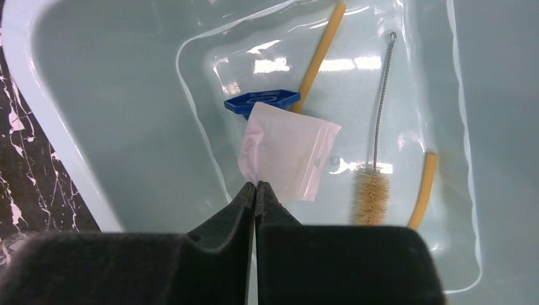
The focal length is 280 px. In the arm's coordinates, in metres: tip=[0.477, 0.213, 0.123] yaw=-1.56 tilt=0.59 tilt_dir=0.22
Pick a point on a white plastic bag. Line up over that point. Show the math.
White plastic bag: pixel (288, 139)
Where the gripper would land: (274, 142)
Error right in the image ≈ 0.016 m
Error up in the image ≈ 0.022 m
Image right, in the arm's axes = (cos(yaw), sin(yaw)) = (cos(-1.56), sin(-1.56)) = (0.011, -1.000)
Image up, in the arm's axes = (-sin(yaw), cos(yaw)) = (1.000, 0.011)
Move = error right × image right + error up × image up = 0.016 × (0.011, -1.000) + 0.022 × (1.000, 0.011) = (0.022, -0.016) m
Goal = tip + move = (0.477, 0.213) + (0.022, -0.016) = (0.499, 0.197) m
Length of the move = √(0.022² + (-0.016)²) = 0.027 m
Lined up to begin with (within 0.02 m)? 0.027 ≥ 0.02, so no
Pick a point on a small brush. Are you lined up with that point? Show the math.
Small brush: pixel (373, 182)
Where the gripper would land: (274, 142)
Error right in the image ≈ 0.089 m
Error up in the image ≈ -0.033 m
Image right, in the arm's axes = (cos(yaw), sin(yaw)) = (cos(-1.56), sin(-1.56)) = (0.011, -1.000)
Image up, in the arm's axes = (-sin(yaw), cos(yaw)) = (1.000, 0.011)
Move = error right × image right + error up × image up = 0.089 × (0.011, -1.000) + (-0.033) × (1.000, 0.011) = (-0.032, -0.089) m
Goal = tip + move = (0.477, 0.213) + (-0.032, -0.089) = (0.445, 0.124) m
Length of the move = √((-0.032)² + (-0.089)²) = 0.095 m
Lined up (within 0.02 m)? 0.095 ≥ 0.02, so no
